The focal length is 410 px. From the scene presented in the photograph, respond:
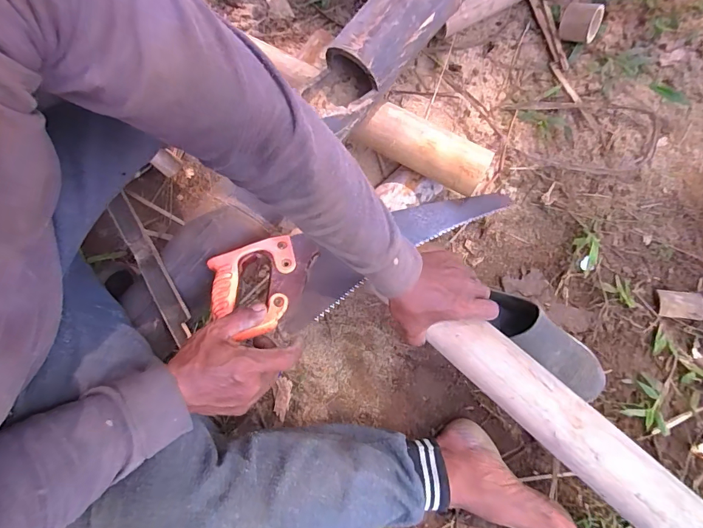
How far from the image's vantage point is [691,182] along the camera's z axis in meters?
0.74

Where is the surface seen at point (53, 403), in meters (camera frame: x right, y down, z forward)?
(-0.281, 0.131, 0.367)

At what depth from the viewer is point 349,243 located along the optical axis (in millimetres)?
402

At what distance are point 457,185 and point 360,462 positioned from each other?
1.309 feet

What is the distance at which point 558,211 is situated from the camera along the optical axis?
2.308 ft

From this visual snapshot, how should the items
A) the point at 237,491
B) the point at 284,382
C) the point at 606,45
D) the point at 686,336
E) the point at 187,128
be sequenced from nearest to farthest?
the point at 187,128 → the point at 237,491 → the point at 284,382 → the point at 686,336 → the point at 606,45

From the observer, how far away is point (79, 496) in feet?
1.11

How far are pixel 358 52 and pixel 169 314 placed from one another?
40.7 cm

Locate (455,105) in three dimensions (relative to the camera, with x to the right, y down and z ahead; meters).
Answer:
(0.180, -0.279, 0.732)

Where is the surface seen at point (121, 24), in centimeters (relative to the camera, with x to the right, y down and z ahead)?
(-12.0, -12.5, 20.6)

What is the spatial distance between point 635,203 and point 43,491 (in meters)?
0.87

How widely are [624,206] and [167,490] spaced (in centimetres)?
77.8

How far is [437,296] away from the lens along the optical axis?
0.46 m

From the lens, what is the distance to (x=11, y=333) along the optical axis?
0.26m

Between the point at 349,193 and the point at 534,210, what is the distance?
1.502ft

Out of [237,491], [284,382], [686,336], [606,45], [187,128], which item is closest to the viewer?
[187,128]

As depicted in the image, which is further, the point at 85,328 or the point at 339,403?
the point at 339,403

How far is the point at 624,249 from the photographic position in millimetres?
694

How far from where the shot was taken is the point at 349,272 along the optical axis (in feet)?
1.67

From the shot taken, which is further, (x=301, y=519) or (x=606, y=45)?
(x=606, y=45)

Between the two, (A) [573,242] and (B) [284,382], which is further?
(A) [573,242]

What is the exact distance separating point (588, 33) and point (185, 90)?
775 millimetres

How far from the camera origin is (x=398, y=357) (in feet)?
2.08
